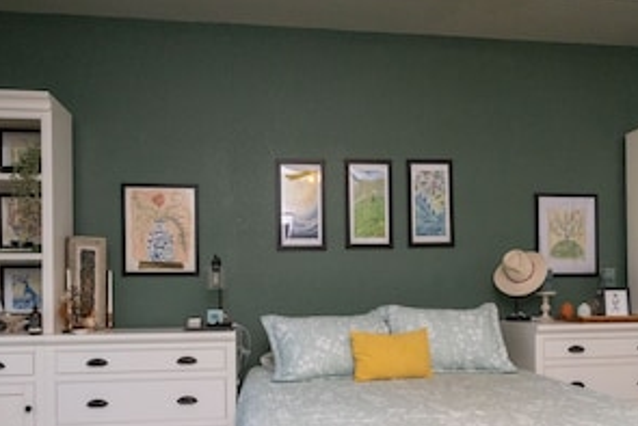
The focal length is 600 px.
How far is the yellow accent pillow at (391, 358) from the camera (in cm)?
288.3
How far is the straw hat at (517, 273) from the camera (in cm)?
356.1
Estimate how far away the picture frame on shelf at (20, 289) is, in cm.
324.6
